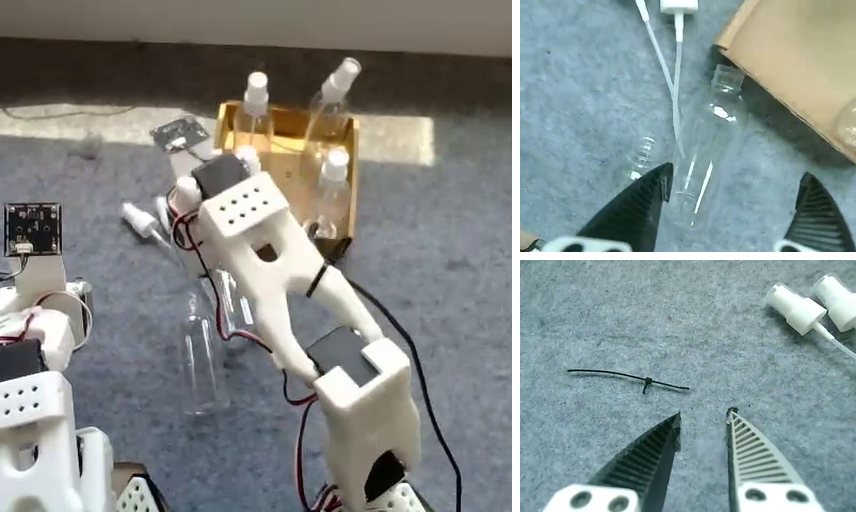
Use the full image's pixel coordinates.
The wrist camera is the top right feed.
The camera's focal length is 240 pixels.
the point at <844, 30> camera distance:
15.2 cm
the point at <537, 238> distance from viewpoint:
21.8 cm
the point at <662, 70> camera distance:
16.5 cm
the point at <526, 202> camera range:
20.5 cm
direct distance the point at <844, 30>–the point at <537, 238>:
30.0 cm
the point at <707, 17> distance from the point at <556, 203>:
19.3 cm
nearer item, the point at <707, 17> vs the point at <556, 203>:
The point at <707, 17>
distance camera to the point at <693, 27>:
15.5 cm
